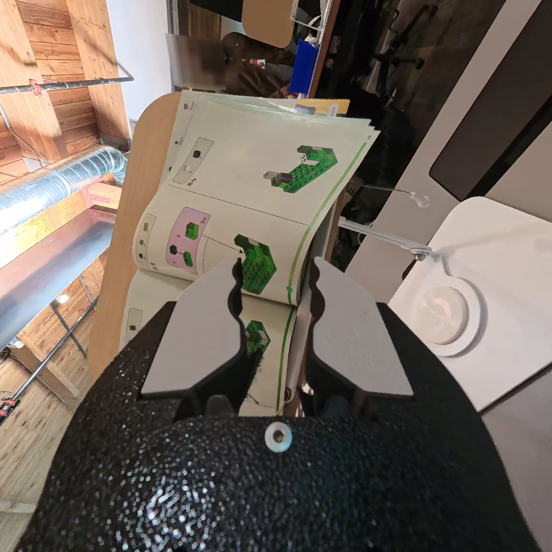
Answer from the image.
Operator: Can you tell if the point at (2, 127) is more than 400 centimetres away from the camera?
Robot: No
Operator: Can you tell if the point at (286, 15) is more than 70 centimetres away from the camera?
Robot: Yes
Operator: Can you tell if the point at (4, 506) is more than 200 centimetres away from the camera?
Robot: Yes
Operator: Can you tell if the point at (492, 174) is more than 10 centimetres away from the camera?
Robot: Yes
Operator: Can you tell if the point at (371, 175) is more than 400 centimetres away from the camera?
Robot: No
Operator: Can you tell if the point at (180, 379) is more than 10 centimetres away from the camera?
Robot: No
